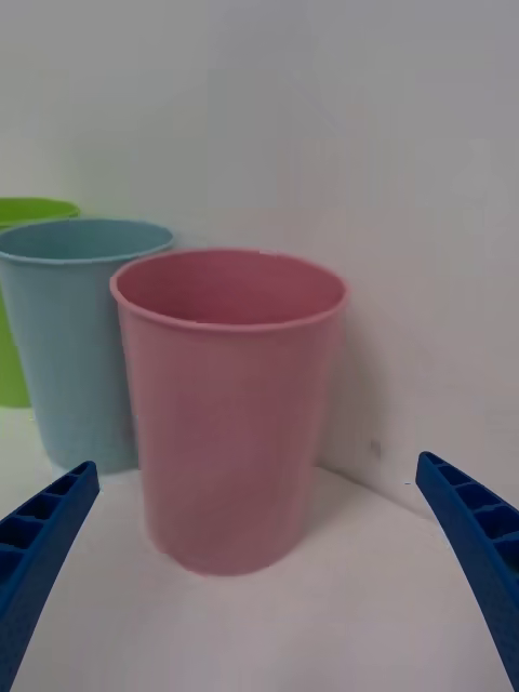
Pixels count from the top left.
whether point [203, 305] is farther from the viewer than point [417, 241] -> Yep
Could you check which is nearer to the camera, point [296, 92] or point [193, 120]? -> Point [296, 92]
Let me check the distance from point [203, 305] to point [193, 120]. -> 180 millimetres
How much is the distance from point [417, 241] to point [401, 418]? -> 156 millimetres
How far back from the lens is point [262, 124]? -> 360 millimetres
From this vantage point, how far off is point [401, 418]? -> 379 millimetres
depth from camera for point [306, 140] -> 342 millimetres
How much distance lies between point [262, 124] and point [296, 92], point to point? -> 40 millimetres
